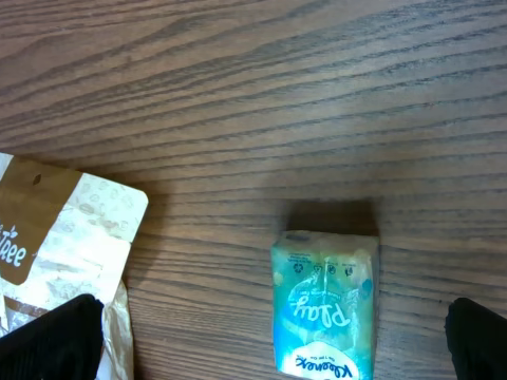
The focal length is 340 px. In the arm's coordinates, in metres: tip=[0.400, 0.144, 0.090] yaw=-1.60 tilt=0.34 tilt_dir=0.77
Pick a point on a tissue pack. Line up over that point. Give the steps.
Tissue pack: pixel (327, 307)
Going straight down, the gripper lands at: (321, 231)
Gap right in the image ≈ 0.007 m
Gap up in the image ≈ -0.027 m
Image right, in the arm's axes = (cos(yaw), sin(yaw)) = (cos(-1.60), sin(-1.60)) = (-0.029, -1.000)
Image up, in the arm's axes = (-sin(yaw), cos(yaw)) = (1.000, -0.029)
Move = gap right · image right + gap up · image up = 0.007 · (-0.029, -1.000) + (-0.027) · (1.000, -0.029) = (-0.027, -0.006) m
Target = tip + move = (0.400, 0.144) + (-0.027, -0.006) = (0.373, 0.138) m
Length of the move = √((-0.027)² + (-0.006)²) = 0.028 m
Lined up before the move (within 0.02 m)? 0.028 ≥ 0.02, so no
